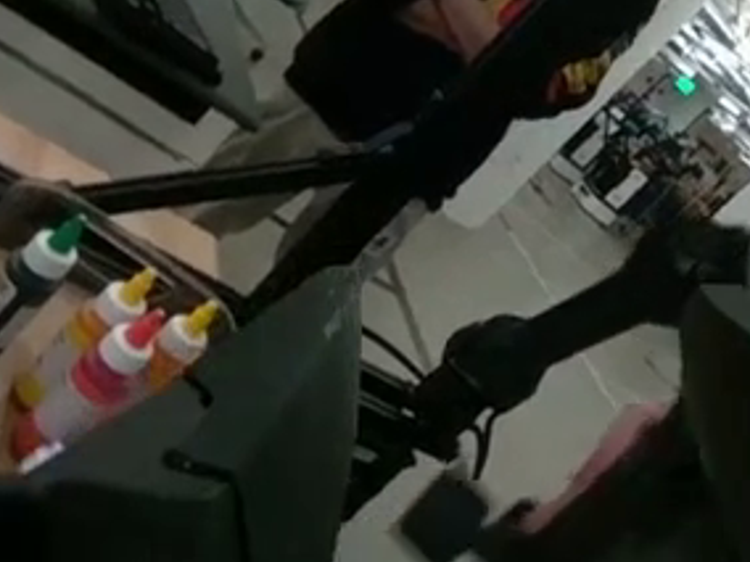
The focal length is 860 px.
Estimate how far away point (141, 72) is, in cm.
95.7
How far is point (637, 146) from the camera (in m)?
5.281
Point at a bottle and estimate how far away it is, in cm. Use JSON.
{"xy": [114, 310], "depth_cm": 50.8}
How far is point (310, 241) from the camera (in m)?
0.717
